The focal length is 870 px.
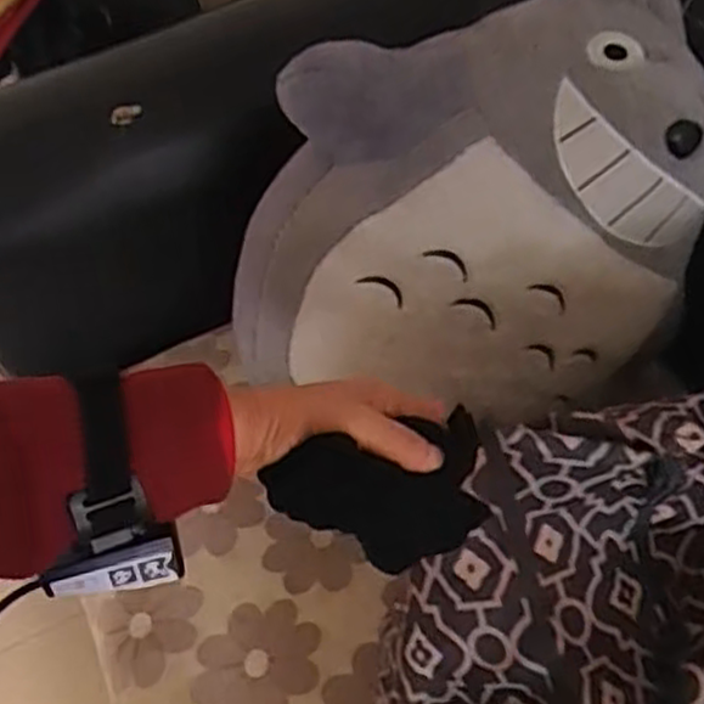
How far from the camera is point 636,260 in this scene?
0.747 metres

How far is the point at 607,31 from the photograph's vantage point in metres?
0.695

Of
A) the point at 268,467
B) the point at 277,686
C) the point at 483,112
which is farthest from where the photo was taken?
the point at 277,686

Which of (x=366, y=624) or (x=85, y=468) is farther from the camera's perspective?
(x=366, y=624)

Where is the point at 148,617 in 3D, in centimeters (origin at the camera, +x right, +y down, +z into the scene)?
(-20.4, 26.6, 87.8)

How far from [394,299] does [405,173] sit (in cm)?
10.6

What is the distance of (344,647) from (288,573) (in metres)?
0.096

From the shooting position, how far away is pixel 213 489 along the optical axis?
427 mm

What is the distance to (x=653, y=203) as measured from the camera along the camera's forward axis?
714 mm

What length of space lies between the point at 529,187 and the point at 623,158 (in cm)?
7.6

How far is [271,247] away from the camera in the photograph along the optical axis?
795mm

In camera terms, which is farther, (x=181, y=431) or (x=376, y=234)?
(x=376, y=234)

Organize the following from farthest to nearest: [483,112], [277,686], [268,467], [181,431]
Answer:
[277,686] > [483,112] > [268,467] > [181,431]

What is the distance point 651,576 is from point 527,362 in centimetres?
21.6

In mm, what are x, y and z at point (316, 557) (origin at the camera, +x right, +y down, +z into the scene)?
(-36, 211, 899)

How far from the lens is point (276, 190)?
832 millimetres

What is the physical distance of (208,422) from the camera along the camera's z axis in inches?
15.87

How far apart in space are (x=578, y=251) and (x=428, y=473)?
337mm

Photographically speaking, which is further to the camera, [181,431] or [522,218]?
[522,218]

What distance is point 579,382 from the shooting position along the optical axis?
81.0 centimetres

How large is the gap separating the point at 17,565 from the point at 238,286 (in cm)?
46.4

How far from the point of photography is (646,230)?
73.3 centimetres

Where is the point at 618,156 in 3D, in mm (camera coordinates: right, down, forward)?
(211, -155, 686)
